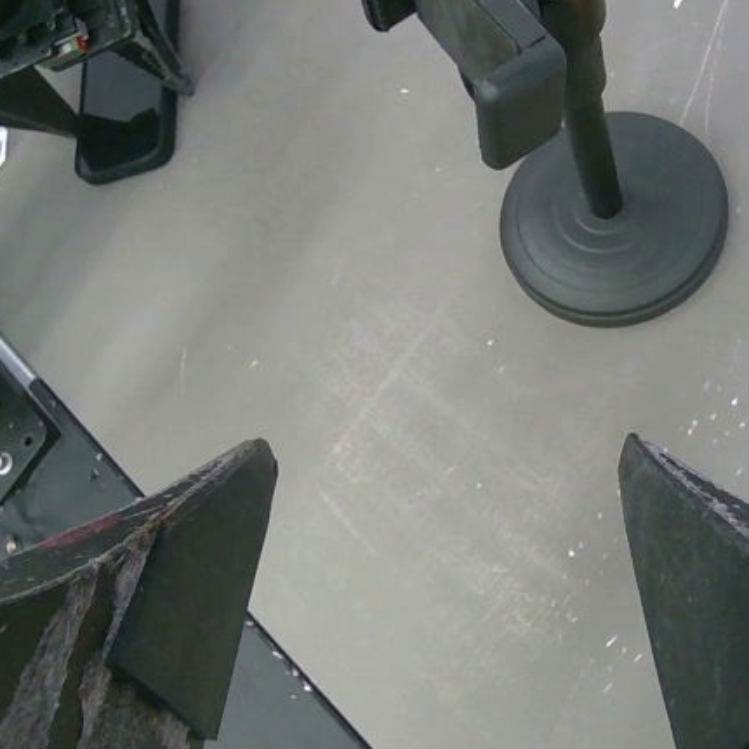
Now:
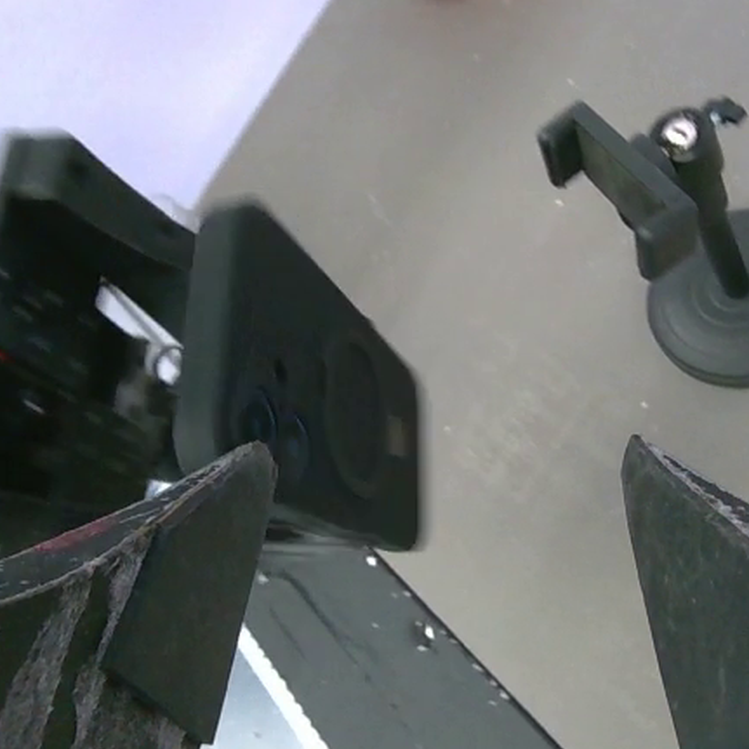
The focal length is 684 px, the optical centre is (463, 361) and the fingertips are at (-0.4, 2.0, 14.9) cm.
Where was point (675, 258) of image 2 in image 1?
[531, 136]
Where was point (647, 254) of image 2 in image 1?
[491, 123]
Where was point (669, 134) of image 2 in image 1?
out of view
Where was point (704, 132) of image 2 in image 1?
out of view
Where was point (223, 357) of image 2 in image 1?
out of view
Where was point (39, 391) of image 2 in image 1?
out of view
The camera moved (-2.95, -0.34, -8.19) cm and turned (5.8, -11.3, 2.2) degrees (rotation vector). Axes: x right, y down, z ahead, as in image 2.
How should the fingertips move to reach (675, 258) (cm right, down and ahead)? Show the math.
Same point in image 1: (531, 136)
Lens distortion: small
Corrected for the turn = (531, 136) rotated by (-5.8, 11.3, -2.2) degrees = (660, 199)
Disparity in y = 199 - 258 = -59 px
Pixels from centre = 199 - 361 = -162 px
Depth = (focal length · move down - pixels from centre · move ahead) / disparity = (684 · (-0.34) - (-162) · (-8.19)) / (-59) = (-232.56 - 1326.78) / (-59) = -1559.34 / (-59) = 26.4 cm
Right of the camera = (x - centre x) · depth / focal length = (675 - 463) · 26.4 / 684 = 8.2 cm
Down from the camera = (y - centre y) · depth / focal length = (258 - 361) · 26.4 / 684 = -4.0 cm
Offset = (right, down, depth) - fingertips = (8.2, -4.0, 26.4) - (-0.4, 2.0, 14.9) = (8.6, -6.0, 11.5) cm
Would the fingertips close on that exact spot? no
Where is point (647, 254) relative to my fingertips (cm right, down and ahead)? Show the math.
Same point in image 1: (491, 123)
Lens distortion: small
Corrected for the turn = (491, 123) rotated by (-5.8, 11.3, -2.2) degrees = (618, 190)
Disparity in y = 190 - 254 = -64 px
Pixels from centre = 190 - 361 = -171 px
Depth = (focal length · move down - pixels from centre · move ahead) / disparity = (684 · (-0.34) - (-171) · (-8.19)) / (-64) = (-232.56 - 1400.49) / (-64) = -1633.05 / (-64) = 25.5 cm
Right of the camera = (x - centre x) · depth / focal length = (647 - 463) · 25.5 / 684 = 6.9 cm
Down from the camera = (y - centre y) · depth / focal length = (254 - 361) · 25.5 / 684 = -4.0 cm
Offset = (right, down, depth) - fingertips = (6.9, -4.0, 25.5) - (-0.4, 2.0, 14.9) = (7.3, -6.0, 10.6) cm
Would the fingertips close on that exact spot? no
